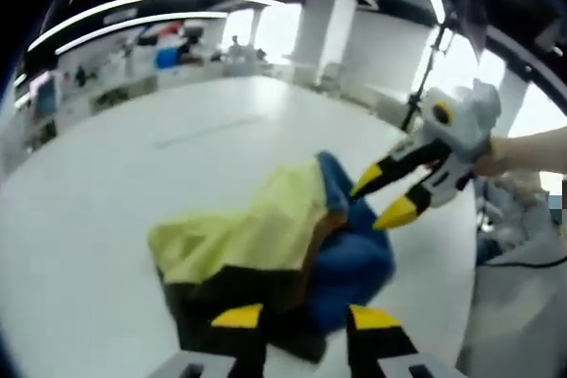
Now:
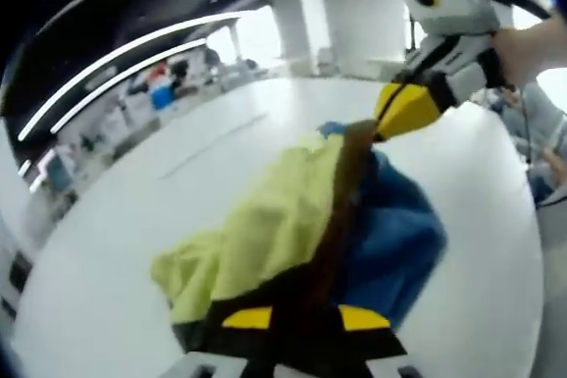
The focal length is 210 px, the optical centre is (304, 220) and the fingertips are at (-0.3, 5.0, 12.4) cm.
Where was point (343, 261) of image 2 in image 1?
[316, 267]
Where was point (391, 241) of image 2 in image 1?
[353, 260]
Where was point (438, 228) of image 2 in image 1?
[389, 258]
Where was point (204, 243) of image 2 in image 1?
[211, 225]
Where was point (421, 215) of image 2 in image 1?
[378, 246]
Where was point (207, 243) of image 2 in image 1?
[213, 227]
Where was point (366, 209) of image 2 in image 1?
[337, 232]
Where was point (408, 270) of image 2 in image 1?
[360, 284]
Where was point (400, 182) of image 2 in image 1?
[369, 217]
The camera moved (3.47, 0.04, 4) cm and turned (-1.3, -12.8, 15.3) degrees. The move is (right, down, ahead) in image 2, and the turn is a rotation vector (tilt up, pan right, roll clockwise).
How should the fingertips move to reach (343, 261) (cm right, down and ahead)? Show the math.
Match in image 1: (316, 267)
Lens distortion: small
Corrected for the turn = (316, 267) rotated by (1.3, 12.8, -15.3) degrees = (376, 253)
Parallax in x = 376 - 343 = 33 px
Pixels from centre = 376 - 304 = 72 px
Depth = (focal length * move right - pixels from centre * move ahead) / parallax = (210 * 3.47 - 72 * 4) / 33 = (728.7 - 288) / 33 = 440.7 / 33 = 13.4 cm
Right of the camera = (x - centre x) * depth / focal length = (343 - 304) * 13.4 / 210 = 2.5 cm
Down from the camera = (y - centre y) * depth / focal length = (261 - 220) * 13.4 / 210 = 2.6 cm
From the fingertips = (right, down, depth) - fingertips = (2.5, 2.6, 13.4) - (-0.3, 5.0, 12.4) = (2.8, -2.4, 1.0) cm
Between the fingers? no
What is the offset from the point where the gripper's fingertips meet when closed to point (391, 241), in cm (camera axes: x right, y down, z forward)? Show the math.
Match in image 1: (353, 260)
Lens distortion: too large to triangulate
Depth: about 13.7 cm
Right of the camera: about 6.1 cm
Down from the camera: about 1.5 cm
From the fingertips = (right, down, depth) - fingertips = (6.1, 1.5, 13.7) - (-0.3, 5.0, 12.4) = (6.4, -3.5, 1.3) cm
Between the fingers? no
